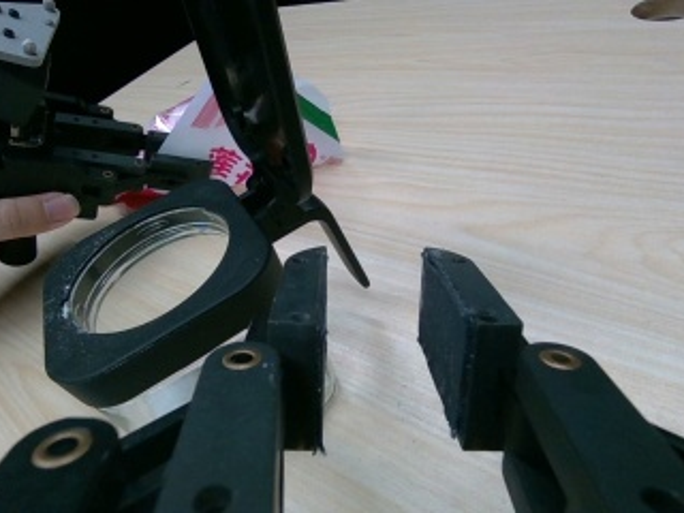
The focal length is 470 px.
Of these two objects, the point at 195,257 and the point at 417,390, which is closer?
the point at 417,390

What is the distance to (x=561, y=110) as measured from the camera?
0.968 feet

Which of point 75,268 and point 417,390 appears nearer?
point 75,268

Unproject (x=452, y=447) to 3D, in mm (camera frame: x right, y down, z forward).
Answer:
(39, 68, 165)

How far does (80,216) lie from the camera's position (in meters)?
0.28

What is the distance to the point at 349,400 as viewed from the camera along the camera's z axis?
18.8cm

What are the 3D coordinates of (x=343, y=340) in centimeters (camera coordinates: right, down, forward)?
(0.0, 3.8, 21.0)

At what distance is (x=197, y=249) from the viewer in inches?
11.34

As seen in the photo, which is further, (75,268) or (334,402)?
(334,402)

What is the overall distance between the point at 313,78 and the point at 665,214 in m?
0.32

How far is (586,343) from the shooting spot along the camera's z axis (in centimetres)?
18.0

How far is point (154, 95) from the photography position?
523mm

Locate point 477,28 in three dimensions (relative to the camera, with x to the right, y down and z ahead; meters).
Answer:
(0.122, -0.205, 0.417)

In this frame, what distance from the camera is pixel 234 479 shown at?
0.05 meters

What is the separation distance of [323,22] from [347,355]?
1.536 ft

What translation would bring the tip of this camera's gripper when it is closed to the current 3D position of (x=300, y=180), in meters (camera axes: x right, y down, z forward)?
(-0.020, -0.029, 0.028)

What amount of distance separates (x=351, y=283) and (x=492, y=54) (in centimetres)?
25.3

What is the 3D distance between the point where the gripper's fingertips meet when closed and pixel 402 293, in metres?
0.11

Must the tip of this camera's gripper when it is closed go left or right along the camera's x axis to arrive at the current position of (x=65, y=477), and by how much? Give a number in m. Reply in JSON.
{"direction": "left", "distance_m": 0.038}

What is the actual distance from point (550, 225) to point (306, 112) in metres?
0.15

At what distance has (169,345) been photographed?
0.407 feet

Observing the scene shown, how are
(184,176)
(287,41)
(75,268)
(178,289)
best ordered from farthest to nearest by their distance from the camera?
(287,41)
(184,176)
(178,289)
(75,268)

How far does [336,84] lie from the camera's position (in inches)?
16.12

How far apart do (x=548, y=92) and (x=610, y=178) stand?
0.330ft

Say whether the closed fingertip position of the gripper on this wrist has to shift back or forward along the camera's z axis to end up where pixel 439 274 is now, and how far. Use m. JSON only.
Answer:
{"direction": "back", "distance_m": 0.019}

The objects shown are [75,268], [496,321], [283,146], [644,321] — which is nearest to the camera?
[496,321]

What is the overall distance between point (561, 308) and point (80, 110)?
294mm
